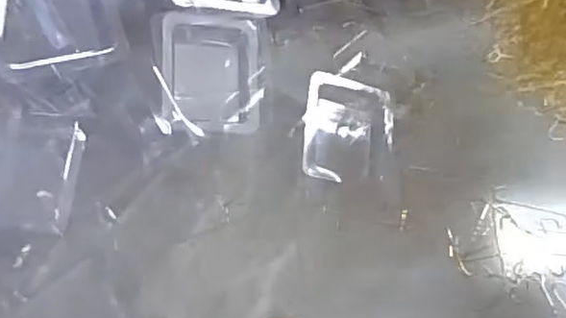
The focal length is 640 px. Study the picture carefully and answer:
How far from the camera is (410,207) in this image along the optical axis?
1.682 ft

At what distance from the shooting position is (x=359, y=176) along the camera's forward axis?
52.0 cm

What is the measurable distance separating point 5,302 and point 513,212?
397 millimetres

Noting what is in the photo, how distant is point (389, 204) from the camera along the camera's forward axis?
514mm

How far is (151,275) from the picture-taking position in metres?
0.476

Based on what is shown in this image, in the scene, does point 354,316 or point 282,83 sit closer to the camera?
point 354,316

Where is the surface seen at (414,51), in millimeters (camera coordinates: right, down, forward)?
(123, -100, 599)

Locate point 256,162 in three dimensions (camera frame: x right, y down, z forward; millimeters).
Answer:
(-22, 3, 535)

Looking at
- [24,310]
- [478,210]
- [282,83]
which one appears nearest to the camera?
[24,310]

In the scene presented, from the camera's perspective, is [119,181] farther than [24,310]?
Yes

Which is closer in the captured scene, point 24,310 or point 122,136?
point 24,310

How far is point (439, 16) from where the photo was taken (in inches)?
24.49

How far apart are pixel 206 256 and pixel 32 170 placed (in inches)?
5.93

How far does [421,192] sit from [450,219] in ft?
0.103

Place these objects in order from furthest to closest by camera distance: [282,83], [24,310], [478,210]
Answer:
1. [282,83]
2. [478,210]
3. [24,310]

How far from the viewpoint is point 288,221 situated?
50.3 cm

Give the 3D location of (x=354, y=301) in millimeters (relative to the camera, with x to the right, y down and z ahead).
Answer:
(53, 107, 472)

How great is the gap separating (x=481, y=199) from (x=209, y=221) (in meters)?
0.221

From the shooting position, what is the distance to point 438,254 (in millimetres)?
494

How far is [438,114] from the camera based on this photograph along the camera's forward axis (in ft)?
1.830

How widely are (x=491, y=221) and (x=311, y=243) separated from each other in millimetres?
147

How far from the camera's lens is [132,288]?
469 mm

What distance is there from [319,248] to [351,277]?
0.109 feet
